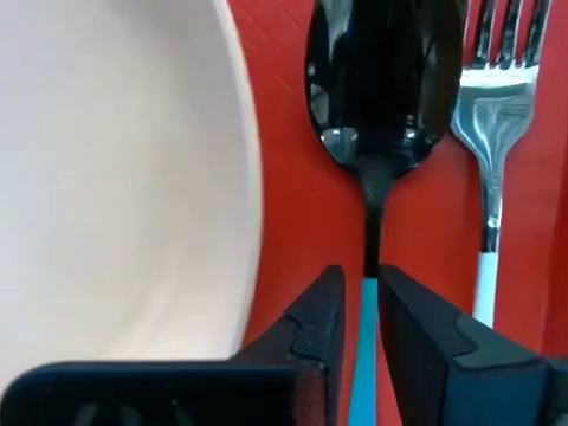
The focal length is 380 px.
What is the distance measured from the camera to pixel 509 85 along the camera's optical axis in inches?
4.03

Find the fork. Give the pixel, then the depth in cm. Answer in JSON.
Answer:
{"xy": [495, 130], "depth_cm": 10.6}

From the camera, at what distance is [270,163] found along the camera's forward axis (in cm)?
12.6

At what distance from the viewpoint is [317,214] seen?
0.125m

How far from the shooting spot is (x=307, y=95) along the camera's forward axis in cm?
10.9

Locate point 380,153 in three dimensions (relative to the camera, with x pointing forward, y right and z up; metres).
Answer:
(0.108, 0.028, 0.017)

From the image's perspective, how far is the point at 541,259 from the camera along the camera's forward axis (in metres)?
0.113

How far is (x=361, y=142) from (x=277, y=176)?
0.103 ft

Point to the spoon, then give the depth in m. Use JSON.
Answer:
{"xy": [374, 82], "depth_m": 0.103}

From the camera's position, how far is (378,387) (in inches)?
5.08

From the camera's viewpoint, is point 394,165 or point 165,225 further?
point 165,225

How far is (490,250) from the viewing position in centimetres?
11.1

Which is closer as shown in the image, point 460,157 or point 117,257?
point 460,157

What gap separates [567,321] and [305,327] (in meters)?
0.095

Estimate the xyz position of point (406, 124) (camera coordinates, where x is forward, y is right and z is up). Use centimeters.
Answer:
(10.4, 3.4, 2.5)

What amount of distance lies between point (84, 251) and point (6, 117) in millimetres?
52

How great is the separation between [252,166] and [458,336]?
59mm

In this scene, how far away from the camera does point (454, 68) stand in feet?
0.325

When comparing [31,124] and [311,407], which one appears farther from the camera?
[31,124]
